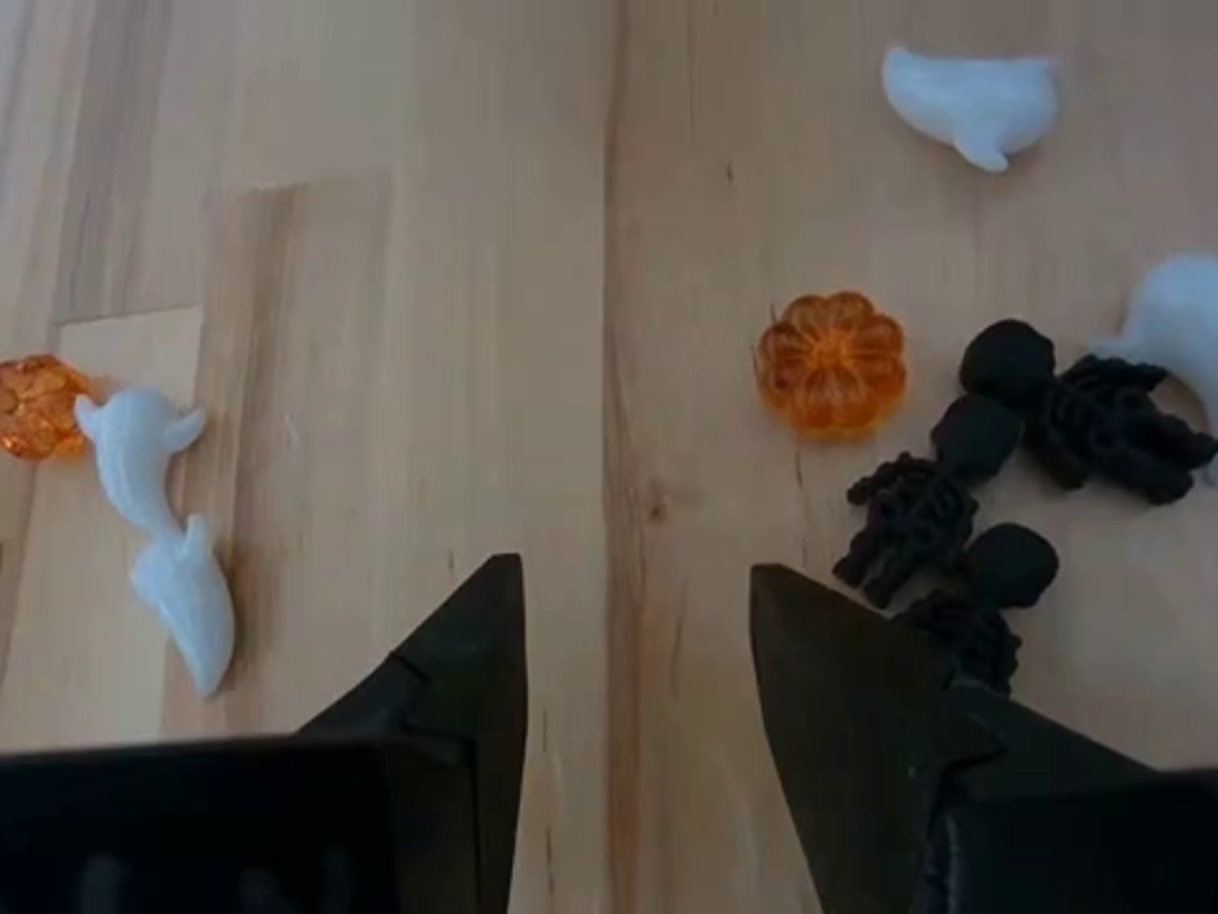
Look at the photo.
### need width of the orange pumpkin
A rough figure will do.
around 1 inch

